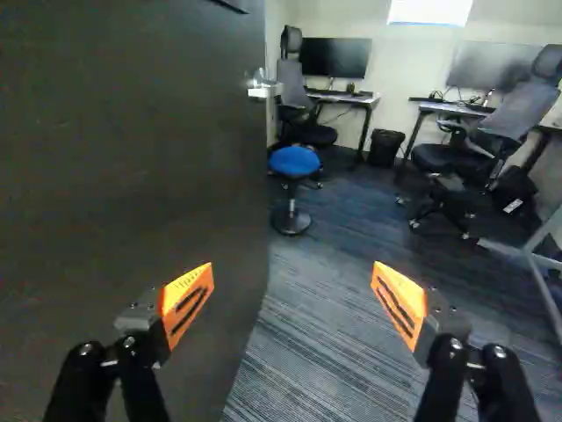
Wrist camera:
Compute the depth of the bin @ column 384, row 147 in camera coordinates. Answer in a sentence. The image puts the bin @ column 384, row 147 at a depth of 249 centimeters.
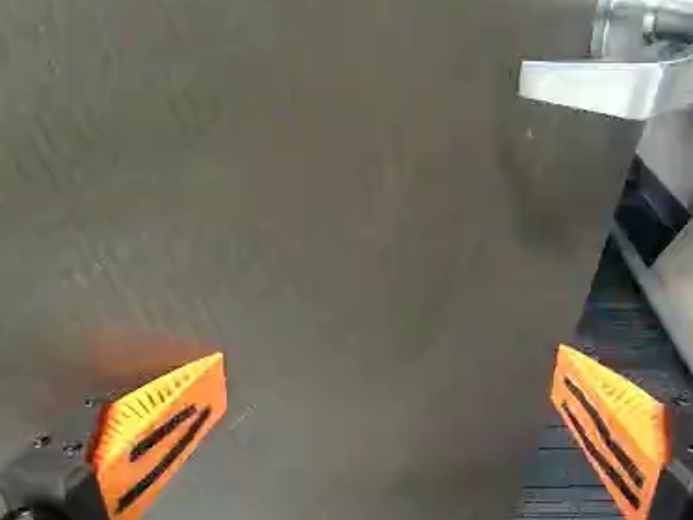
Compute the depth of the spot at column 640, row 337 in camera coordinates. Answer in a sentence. The image puts the spot at column 640, row 337 at a depth of 120 centimeters.
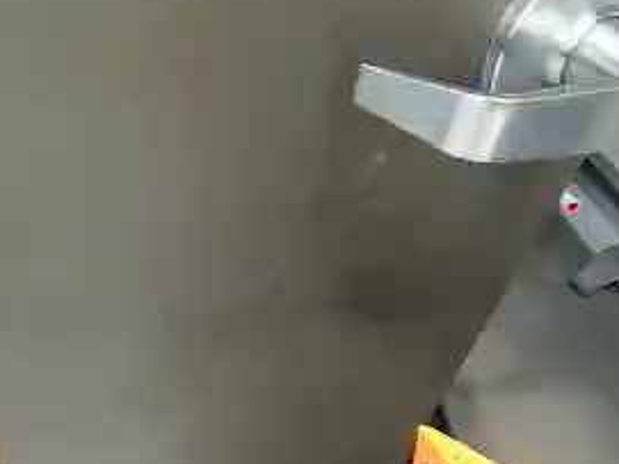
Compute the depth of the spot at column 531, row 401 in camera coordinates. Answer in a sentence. The image puts the spot at column 531, row 401 at a depth of 116 centimeters.
